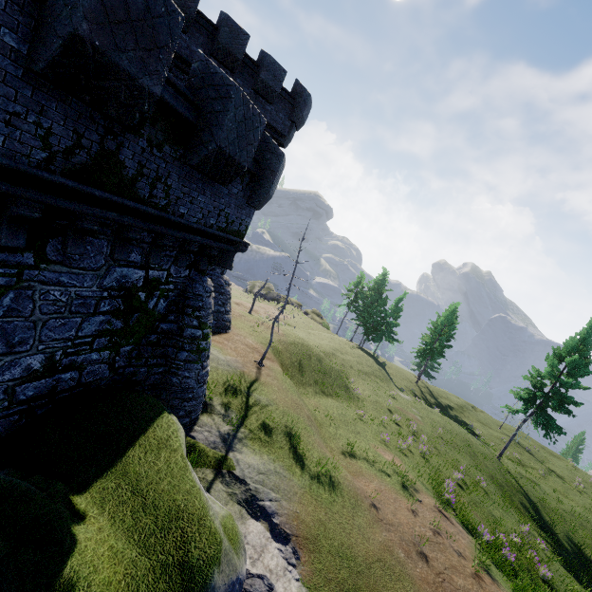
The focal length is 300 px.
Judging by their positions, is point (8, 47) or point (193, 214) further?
point (193, 214)

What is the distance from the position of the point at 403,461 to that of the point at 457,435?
558 inches

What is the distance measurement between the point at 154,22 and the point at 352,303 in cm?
5160

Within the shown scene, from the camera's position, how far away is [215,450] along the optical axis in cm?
1031

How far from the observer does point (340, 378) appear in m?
24.5

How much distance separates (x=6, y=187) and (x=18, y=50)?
176cm

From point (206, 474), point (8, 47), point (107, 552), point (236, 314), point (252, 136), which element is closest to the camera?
point (8, 47)

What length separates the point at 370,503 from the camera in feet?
37.7

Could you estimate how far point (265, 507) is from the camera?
924 cm

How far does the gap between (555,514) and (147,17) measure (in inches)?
1443

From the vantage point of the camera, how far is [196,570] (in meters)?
5.96

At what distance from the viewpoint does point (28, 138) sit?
4.35m

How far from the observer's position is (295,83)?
18.1 meters

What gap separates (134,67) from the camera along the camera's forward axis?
4436mm

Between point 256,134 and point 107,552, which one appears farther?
point 256,134

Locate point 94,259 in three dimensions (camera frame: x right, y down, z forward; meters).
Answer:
(-4.32, -0.78, 6.57)

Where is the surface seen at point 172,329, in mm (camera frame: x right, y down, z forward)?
(-3892, 1069, 9607)

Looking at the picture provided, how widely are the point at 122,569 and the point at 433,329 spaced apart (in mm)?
45326

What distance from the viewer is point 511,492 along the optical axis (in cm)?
2369

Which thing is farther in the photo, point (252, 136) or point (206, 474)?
point (206, 474)

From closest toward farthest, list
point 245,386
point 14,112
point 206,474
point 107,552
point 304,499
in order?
point 14,112
point 107,552
point 206,474
point 304,499
point 245,386

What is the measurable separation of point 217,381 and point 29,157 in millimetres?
10873

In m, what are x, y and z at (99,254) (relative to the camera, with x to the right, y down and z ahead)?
(-4.25, -0.89, 6.62)
